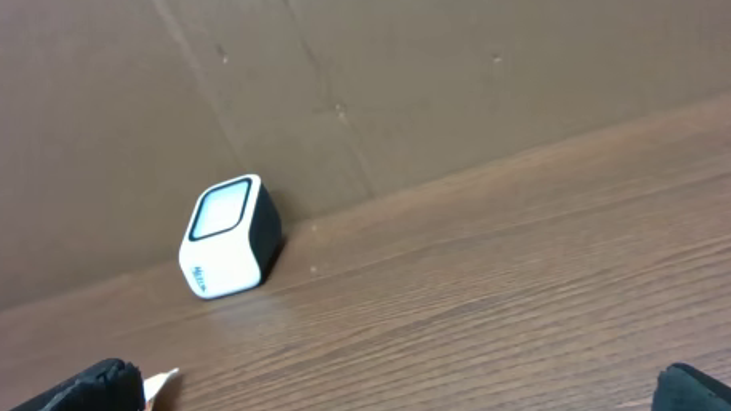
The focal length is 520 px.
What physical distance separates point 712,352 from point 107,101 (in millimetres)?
688

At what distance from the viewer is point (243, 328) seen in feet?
1.690

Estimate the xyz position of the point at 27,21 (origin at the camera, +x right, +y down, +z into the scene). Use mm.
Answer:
(-397, -218, 640)

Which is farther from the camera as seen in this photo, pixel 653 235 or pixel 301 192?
pixel 301 192

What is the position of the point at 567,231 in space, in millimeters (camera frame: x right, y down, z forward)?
(174, 22, 435)

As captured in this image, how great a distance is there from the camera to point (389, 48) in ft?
1.893

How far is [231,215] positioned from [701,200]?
0.465 meters

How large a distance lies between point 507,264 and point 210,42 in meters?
0.422

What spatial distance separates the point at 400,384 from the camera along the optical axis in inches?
14.22

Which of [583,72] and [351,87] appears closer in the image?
[583,72]

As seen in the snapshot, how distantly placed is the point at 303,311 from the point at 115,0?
414 millimetres

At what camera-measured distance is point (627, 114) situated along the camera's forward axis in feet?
1.846

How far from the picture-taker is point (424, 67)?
581 millimetres

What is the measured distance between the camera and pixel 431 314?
414 millimetres

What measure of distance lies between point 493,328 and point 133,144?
543 mm

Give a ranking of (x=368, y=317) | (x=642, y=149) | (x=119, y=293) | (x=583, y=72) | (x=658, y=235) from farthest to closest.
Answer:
(x=119, y=293) → (x=583, y=72) → (x=642, y=149) → (x=368, y=317) → (x=658, y=235)

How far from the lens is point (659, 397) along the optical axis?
9.0cm

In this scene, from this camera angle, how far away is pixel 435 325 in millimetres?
401

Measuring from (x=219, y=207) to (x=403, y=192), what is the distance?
218 millimetres

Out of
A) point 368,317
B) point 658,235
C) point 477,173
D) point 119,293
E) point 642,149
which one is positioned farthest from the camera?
point 119,293

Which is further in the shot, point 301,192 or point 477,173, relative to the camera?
point 301,192

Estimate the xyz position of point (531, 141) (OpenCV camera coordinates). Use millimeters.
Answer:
(198, -76, 600)

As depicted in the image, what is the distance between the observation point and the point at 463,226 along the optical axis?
0.513 m
